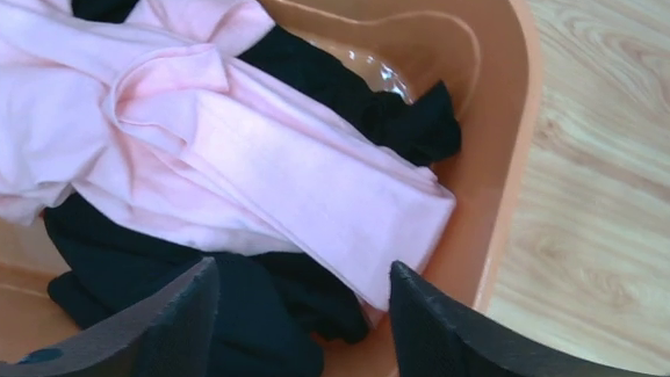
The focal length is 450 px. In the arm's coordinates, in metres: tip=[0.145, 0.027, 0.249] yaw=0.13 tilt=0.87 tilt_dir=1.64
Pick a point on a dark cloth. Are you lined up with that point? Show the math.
Dark cloth: at (279, 299)
Spot straight below the gripper: (290, 246)
Gap right in the image ~ -0.007 m
Gap up in the image ~ -0.028 m
Image right, in the arm's axes = (cos(yaw), sin(yaw)) = (cos(0.13), sin(0.13)) = (0.992, 0.130)
Image up, in the arm's axes = (-sin(yaw), cos(yaw)) = (-0.130, 0.992)
Move = gap right * image right + gap up * image up = -0.007 * (0.992, 0.130) + (-0.028) * (-0.130, 0.992) = (-0.003, -0.029) m
New position = tip + move = (0.145, 0.027) + (-0.003, -0.029) = (0.142, -0.002) m
Distance to move = sqrt((-0.003)**2 + (-0.029)**2) = 0.029 m
Lined up (within 0.02 m)? 0.029 >= 0.02, so no
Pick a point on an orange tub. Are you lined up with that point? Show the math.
Orange tub: at (412, 7)
Spot straight below the gripper: (290, 246)
Gap right in the image ~ 0.079 m
Gap up in the image ~ 0.154 m
Image right, in the arm's axes = (cos(yaw), sin(yaw)) = (cos(0.13), sin(0.13)) = (0.992, 0.130)
Image up, in the arm's axes = (-sin(yaw), cos(yaw)) = (-0.130, 0.992)
Move = gap right * image right + gap up * image up = 0.079 * (0.992, 0.130) + 0.154 * (-0.130, 0.992) = (0.058, 0.163) m
New position = tip + move = (0.145, 0.027) + (0.058, 0.163) = (0.203, 0.190) m
Distance to move = sqrt(0.058**2 + 0.163**2) = 0.173 m
Lined up (within 0.02 m)? 0.173 >= 0.02, so no
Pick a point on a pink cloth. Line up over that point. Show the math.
Pink cloth: at (139, 115)
Spot straight below the gripper: (290, 246)
Gap right in the image ~ -0.085 m
Gap up in the image ~ 0.074 m
Image right, in the arm's axes = (cos(yaw), sin(yaw)) = (cos(0.13), sin(0.13)) = (0.992, 0.130)
Image up, in the arm's axes = (-sin(yaw), cos(yaw)) = (-0.130, 0.992)
Move = gap right * image right + gap up * image up = -0.085 * (0.992, 0.130) + 0.074 * (-0.130, 0.992) = (-0.094, 0.062) m
New position = tip + move = (0.145, 0.027) + (-0.094, 0.062) = (0.051, 0.089) m
Distance to move = sqrt((-0.094)**2 + 0.062**2) = 0.113 m
Lined up to begin with (within 0.02 m)? 0.113 >= 0.02, so no
